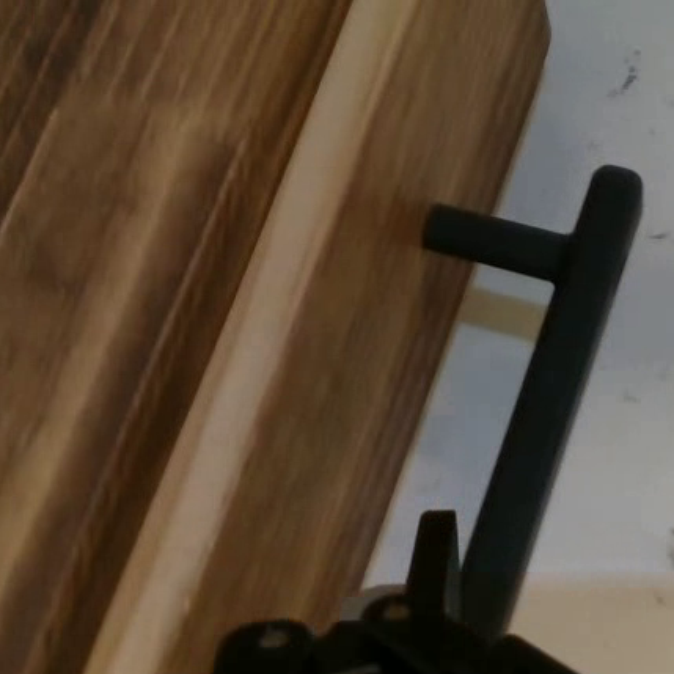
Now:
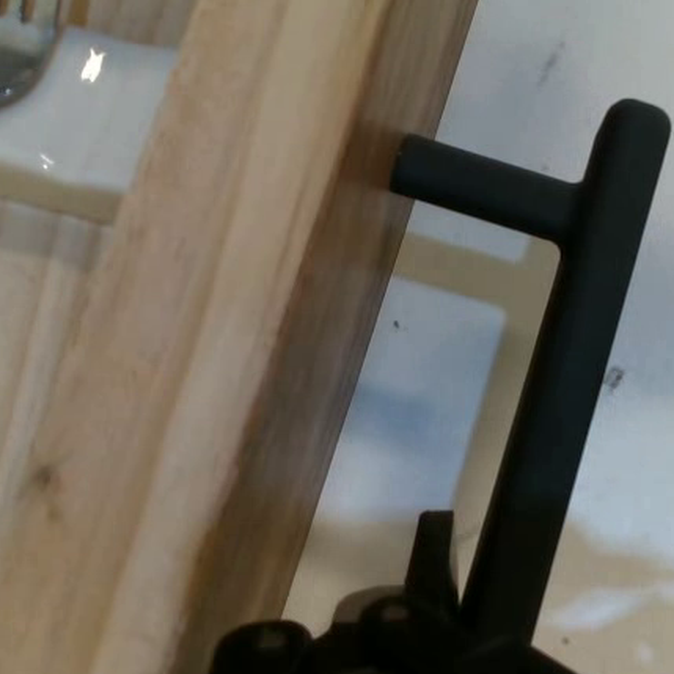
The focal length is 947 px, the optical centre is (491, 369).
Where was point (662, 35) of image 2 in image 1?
out of view
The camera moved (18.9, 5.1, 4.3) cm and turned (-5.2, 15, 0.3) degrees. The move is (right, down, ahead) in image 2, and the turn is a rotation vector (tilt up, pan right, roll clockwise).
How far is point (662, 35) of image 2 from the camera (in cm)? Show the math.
In image 1: out of view, so can't triangulate
Depth by eye ≈ 28.7 cm
